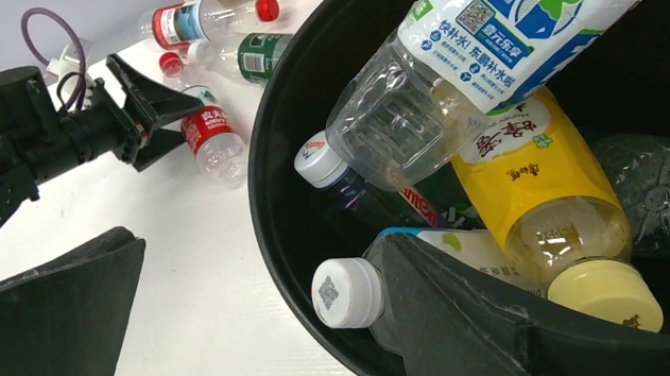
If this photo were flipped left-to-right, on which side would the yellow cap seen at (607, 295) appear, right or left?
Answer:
Left.
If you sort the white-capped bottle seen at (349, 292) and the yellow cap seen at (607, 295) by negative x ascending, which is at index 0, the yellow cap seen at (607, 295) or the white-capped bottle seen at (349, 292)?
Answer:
The yellow cap.
